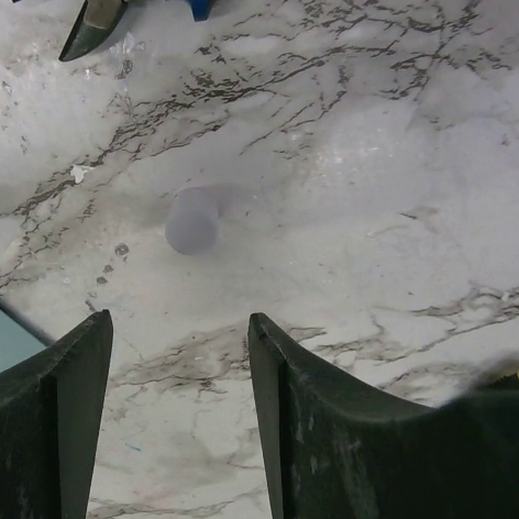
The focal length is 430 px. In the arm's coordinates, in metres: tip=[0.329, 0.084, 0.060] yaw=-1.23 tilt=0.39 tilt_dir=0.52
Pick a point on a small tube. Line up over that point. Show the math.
Small tube: pixel (194, 217)
Where the gripper would land: (190, 262)
Gap right in the picture ≈ 0.003 m
Gap up in the picture ≈ 0.024 m
Picture right, in the arm's axes = (cos(yaw), sin(yaw)) = (cos(-1.23), sin(-1.23)) = (0.334, -0.942)
Picture up, in the arm's axes = (-sin(yaw), cos(yaw)) = (0.942, 0.334)
Move = gap right × picture right + gap up × picture up = 0.003 × (0.334, -0.942) + 0.024 × (0.942, 0.334) = (0.024, 0.005) m
New position = tip + move = (0.329, 0.084) + (0.024, 0.005) = (0.353, 0.089) m
Length of the move = √(0.024² + 0.005²) = 0.025 m
Lined up before the move (within 0.02 m)? 0.025 ≥ 0.02, so no
